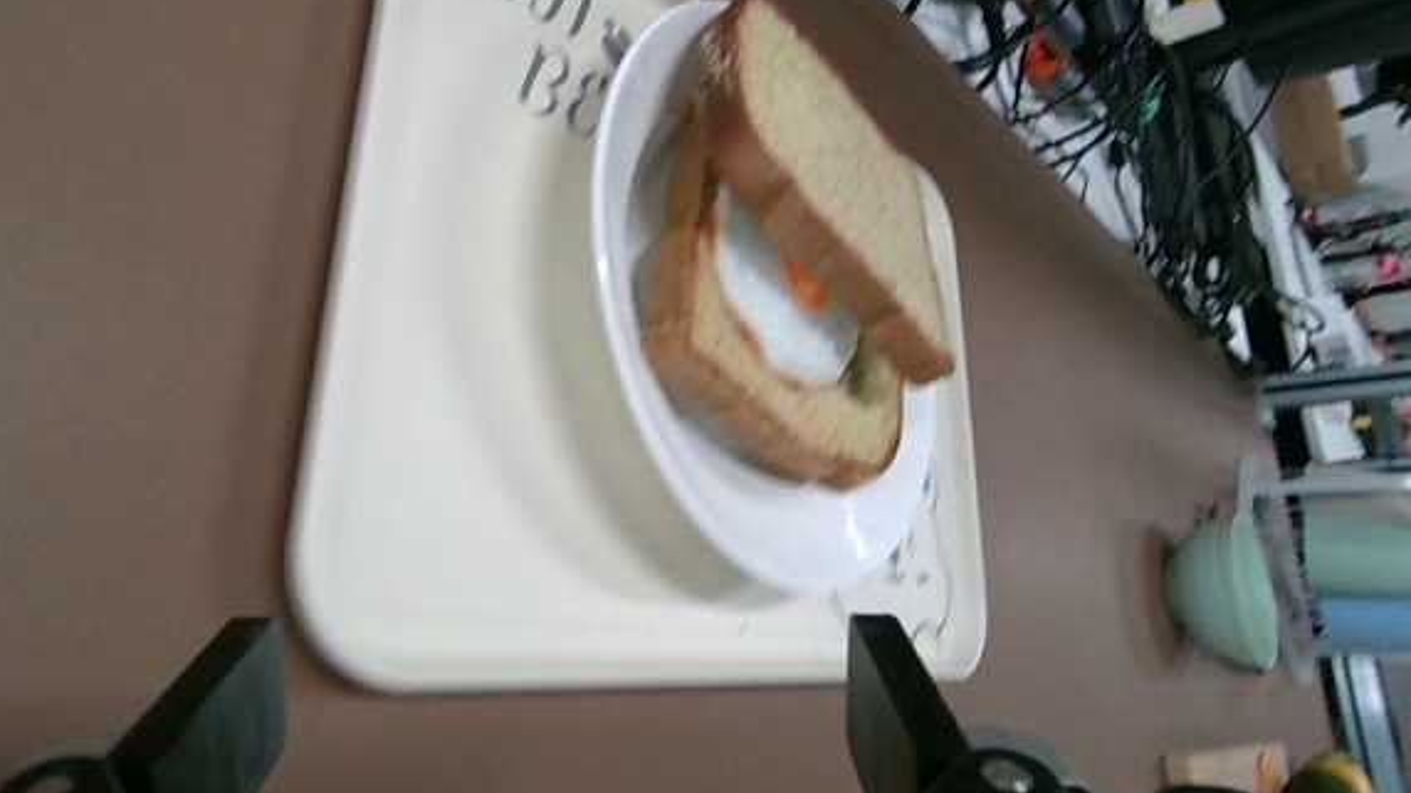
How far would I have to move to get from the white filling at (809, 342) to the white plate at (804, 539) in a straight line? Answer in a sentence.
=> The distance separating the white filling at (809, 342) and the white plate at (804, 539) is roughly 2.9 inches.
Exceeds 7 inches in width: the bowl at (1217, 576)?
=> No
